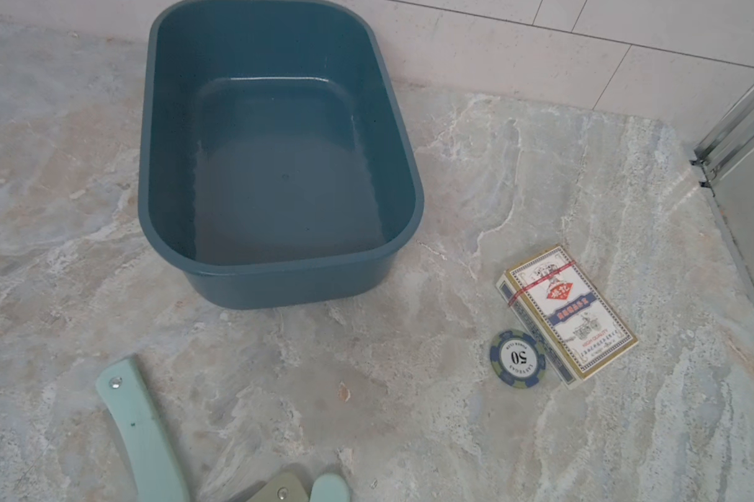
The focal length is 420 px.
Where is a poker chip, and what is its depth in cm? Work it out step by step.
Position in the image: (515, 352)
Opposite edges: (493, 369), (541, 348)
Span in the image = √((541 − 493)² + (369 − 348)²) = 52 px
Actual span ≈ 3.9 cm
Depth = focal length × actual span / span in the image = 420 × 3.9 / 52 = 31.5 cm
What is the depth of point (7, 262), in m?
0.28
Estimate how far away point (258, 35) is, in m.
0.36
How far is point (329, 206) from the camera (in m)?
0.33
